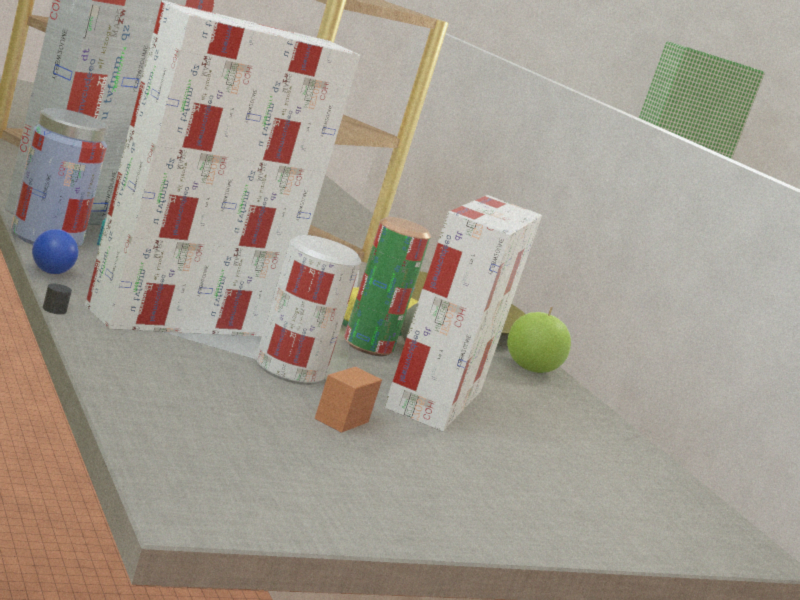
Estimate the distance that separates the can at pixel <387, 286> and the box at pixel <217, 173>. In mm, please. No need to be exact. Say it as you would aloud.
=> Two hundred twenty millimetres
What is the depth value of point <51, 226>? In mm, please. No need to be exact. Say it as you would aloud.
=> One thousand two hundred sixty-six millimetres
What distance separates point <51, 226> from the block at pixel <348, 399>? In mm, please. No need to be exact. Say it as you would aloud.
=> Four hundred seven millimetres
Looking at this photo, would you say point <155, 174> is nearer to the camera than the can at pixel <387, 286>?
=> Yes
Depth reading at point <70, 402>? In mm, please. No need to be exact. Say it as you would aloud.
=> Nine hundred eighty-four millimetres
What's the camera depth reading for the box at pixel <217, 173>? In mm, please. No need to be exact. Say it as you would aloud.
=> One thousand one hundred twenty millimetres
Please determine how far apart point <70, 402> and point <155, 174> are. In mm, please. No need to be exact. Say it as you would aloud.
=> Two hundred seventeen millimetres
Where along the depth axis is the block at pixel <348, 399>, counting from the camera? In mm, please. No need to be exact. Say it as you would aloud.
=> One thousand forty-eight millimetres
